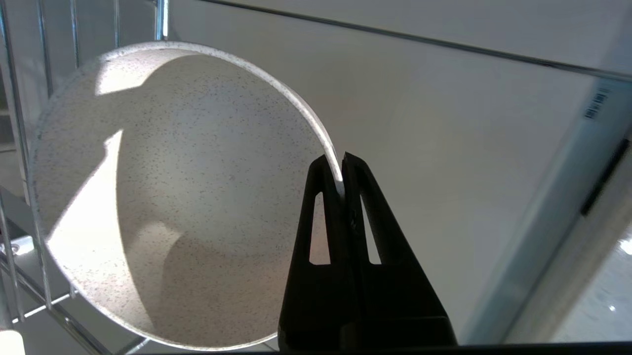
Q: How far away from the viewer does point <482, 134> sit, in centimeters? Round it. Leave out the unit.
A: 19
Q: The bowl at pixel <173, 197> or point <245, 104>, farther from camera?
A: bowl at pixel <173, 197>
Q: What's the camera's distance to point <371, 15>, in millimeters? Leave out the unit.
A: 195
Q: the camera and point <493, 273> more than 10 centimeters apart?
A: Yes.
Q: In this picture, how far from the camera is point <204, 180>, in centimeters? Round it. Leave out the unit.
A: 17
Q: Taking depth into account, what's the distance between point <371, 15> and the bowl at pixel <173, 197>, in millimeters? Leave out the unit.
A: 159
